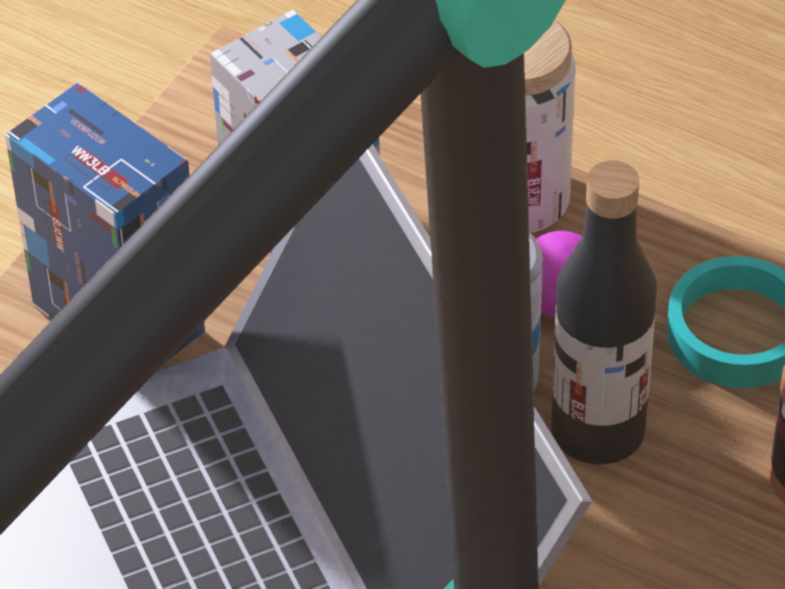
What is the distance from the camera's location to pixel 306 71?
1.146m

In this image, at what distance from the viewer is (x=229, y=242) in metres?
1.139

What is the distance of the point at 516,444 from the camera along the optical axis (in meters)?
1.386

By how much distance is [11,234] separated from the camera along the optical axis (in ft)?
9.374

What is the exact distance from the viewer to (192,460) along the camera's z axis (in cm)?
184.1

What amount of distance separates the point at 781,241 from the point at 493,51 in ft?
5.624

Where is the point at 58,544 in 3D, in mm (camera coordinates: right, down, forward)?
(-204, 153, 1801)

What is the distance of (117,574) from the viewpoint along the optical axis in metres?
1.786

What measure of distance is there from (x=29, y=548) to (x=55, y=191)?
0.722 ft

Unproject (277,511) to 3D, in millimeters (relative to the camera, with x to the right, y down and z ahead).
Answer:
(-71, 133, 1814)

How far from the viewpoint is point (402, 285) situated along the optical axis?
1737 millimetres

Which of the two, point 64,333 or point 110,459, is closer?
point 64,333

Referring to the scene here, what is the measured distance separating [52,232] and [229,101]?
146 millimetres

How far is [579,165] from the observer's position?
2.905m

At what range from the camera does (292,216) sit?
1149 millimetres

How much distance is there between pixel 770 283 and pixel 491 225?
27.63 inches

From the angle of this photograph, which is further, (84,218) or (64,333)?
(84,218)

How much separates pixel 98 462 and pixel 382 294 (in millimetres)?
224

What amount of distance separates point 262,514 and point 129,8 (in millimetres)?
1334

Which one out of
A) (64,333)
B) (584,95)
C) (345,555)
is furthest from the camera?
(584,95)

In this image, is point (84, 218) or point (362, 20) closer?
point (362, 20)

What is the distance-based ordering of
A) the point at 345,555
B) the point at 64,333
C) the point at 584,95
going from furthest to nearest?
the point at 584,95
the point at 345,555
the point at 64,333

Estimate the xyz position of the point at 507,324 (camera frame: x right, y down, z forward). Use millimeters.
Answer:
(51, 13, 1313)
